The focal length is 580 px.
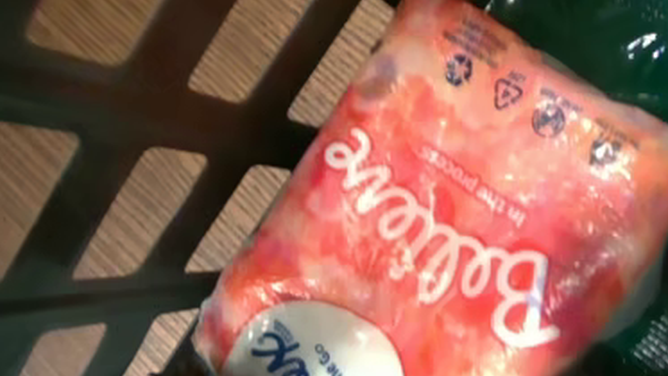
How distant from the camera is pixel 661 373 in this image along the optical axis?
93 millimetres

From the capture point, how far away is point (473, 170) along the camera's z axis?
8.2 centimetres

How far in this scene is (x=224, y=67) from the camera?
0.282 feet

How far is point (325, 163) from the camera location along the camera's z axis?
92 mm

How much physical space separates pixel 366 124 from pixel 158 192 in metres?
0.03

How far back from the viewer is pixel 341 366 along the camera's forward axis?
8.7cm

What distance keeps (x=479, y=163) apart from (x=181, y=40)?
0.142 feet

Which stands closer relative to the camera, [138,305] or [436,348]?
[436,348]

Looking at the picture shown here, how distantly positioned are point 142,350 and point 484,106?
0.08 meters

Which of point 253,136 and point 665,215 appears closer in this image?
point 665,215

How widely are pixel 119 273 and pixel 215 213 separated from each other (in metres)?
0.02

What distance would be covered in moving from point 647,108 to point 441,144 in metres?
0.04

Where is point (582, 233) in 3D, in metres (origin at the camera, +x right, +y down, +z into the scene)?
(0.033, 0.006, 0.074)

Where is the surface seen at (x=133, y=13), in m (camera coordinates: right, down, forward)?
(-0.023, -0.020, 0.071)

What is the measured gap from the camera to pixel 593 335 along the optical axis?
0.246ft

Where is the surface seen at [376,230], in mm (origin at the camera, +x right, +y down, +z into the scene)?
(7, 6, 87)

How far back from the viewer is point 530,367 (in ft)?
0.25

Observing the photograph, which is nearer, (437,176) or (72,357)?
(437,176)

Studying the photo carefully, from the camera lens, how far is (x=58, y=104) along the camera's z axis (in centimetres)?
7.2

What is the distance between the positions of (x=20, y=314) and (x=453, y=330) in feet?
0.21

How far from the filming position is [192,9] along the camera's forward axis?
7.6 cm
